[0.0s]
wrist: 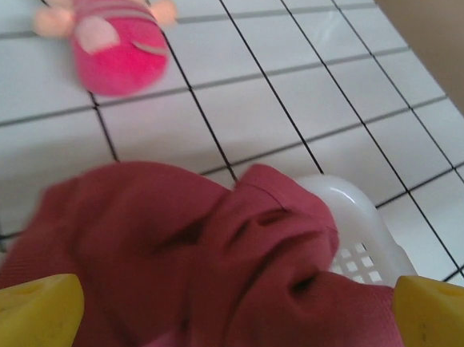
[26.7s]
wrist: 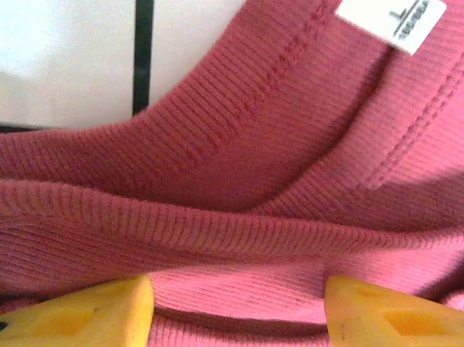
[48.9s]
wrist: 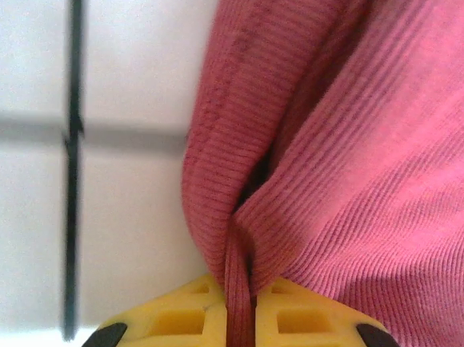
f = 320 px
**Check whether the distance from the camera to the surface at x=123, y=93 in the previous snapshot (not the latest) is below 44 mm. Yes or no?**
no

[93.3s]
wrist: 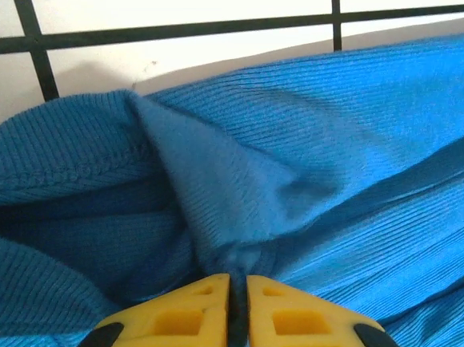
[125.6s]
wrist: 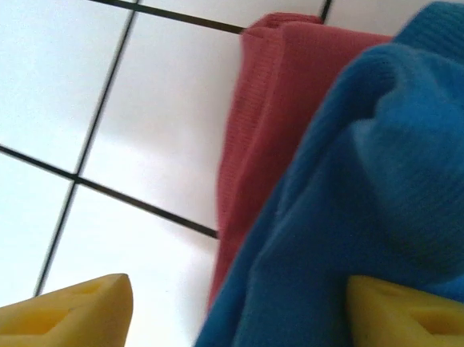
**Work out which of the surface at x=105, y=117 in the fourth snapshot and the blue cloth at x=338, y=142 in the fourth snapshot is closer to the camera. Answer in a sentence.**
I'd say the surface at x=105, y=117 in the fourth snapshot.

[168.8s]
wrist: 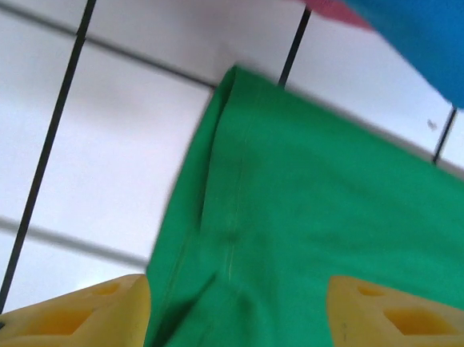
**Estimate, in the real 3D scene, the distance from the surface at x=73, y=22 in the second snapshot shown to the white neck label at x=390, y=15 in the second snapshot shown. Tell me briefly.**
Somewhere around 72 mm.

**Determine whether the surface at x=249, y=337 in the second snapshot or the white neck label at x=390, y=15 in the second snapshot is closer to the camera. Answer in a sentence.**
That's the white neck label at x=390, y=15 in the second snapshot.

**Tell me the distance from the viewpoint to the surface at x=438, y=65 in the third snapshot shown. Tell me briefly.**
Roughly 75 mm from the viewpoint.

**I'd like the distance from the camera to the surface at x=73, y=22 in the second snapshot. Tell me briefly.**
Looks like 69 mm.

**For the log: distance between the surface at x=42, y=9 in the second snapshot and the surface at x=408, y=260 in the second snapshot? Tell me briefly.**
About 115 mm apart.

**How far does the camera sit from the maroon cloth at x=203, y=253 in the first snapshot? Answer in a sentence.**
I'd say 153 mm.

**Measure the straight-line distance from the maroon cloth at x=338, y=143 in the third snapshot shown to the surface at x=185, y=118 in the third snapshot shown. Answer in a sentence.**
It's about 42 mm.

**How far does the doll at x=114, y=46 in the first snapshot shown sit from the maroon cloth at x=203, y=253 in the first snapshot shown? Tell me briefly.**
Roughly 198 mm in a straight line.

